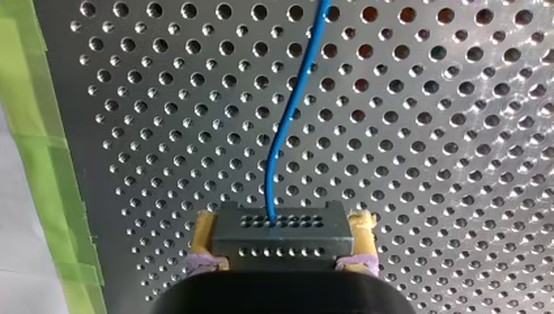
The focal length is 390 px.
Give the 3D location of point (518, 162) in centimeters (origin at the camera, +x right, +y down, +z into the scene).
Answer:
(15.3, -0.3, 25.3)

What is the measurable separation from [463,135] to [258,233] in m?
0.183

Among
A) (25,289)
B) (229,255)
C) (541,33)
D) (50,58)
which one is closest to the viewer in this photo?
(229,255)

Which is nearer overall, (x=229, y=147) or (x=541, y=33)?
(x=541, y=33)

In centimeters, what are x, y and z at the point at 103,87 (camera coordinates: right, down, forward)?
(-11.2, -5.2, 25.3)

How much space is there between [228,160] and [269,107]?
0.050 meters

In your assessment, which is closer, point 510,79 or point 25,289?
point 510,79

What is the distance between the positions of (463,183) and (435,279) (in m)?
0.092

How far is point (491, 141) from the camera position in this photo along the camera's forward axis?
0.247 m

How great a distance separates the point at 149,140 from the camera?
0.891 feet

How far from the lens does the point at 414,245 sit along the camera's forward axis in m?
0.297

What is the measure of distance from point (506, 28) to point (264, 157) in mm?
159

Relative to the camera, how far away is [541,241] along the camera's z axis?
0.932 feet

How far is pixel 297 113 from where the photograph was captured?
0.831ft

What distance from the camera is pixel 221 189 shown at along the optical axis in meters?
0.288

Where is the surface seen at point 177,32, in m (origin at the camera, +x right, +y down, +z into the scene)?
(-0.060, -0.080, 0.232)

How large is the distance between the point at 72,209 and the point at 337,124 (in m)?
0.220

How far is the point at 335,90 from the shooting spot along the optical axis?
240mm

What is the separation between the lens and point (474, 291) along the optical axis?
1.051 ft

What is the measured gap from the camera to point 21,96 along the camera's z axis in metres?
0.263

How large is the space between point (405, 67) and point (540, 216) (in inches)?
5.89

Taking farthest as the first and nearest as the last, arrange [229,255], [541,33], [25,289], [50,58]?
[25,289] → [50,58] → [541,33] → [229,255]

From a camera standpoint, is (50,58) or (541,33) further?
(50,58)
